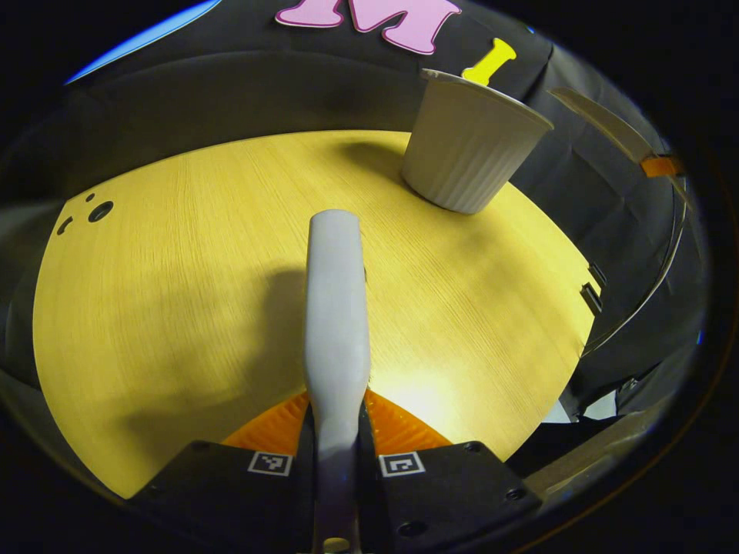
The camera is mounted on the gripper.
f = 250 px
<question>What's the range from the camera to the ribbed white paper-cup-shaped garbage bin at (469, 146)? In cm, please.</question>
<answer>27cm</answer>
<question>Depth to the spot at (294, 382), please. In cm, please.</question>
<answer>18cm</answer>
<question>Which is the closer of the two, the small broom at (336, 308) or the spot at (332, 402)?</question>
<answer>the spot at (332, 402)</answer>
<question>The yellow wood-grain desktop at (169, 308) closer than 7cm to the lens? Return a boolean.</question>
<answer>false</answer>
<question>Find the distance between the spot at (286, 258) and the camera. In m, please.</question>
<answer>0.25m</answer>
